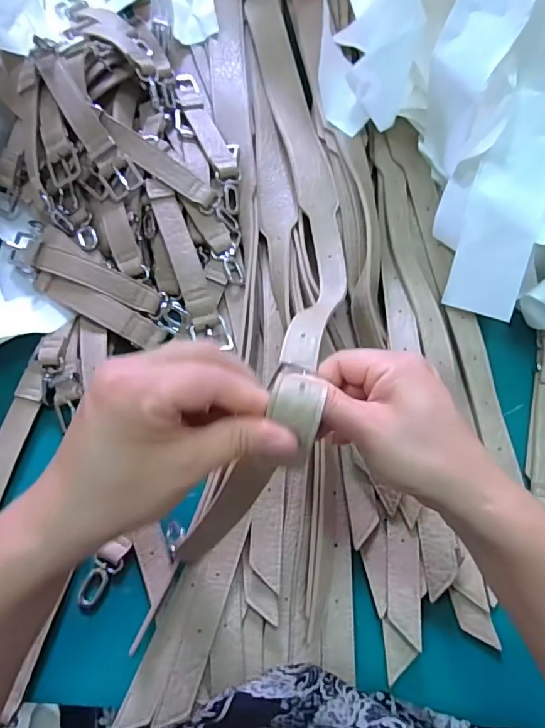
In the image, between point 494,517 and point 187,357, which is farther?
point 494,517

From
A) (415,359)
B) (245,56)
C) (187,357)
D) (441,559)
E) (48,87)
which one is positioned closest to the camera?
(187,357)

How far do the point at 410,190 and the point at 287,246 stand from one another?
0.475 feet

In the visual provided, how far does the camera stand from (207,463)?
21.6 cm

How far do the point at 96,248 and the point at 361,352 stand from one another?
0.31 metres

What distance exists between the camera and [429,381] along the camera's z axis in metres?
0.26

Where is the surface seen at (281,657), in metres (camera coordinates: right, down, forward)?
(0.007, 0.217, 0.364)

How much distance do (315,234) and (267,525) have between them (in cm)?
25.5

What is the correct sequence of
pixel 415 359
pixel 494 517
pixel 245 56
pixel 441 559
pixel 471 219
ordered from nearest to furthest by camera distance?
pixel 494 517 → pixel 415 359 → pixel 441 559 → pixel 471 219 → pixel 245 56

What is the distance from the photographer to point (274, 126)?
510 millimetres

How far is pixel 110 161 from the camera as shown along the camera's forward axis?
17.87 inches

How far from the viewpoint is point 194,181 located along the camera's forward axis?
1.520 feet

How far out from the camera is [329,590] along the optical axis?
375mm

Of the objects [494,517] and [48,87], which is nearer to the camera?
[494,517]

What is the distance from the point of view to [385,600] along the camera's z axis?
1.210 feet

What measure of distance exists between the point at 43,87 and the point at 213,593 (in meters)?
0.48

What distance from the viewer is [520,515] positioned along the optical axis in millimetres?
239

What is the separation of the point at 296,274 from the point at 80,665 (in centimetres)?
35.5

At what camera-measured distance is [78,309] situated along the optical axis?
1.465 ft

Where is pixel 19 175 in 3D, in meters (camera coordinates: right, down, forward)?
(-0.256, -0.190, 0.495)

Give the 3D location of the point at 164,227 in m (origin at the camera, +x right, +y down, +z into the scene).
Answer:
(-0.099, -0.125, 0.451)

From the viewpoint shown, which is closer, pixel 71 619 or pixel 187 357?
pixel 187 357

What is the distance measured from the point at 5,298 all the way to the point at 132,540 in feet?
0.86
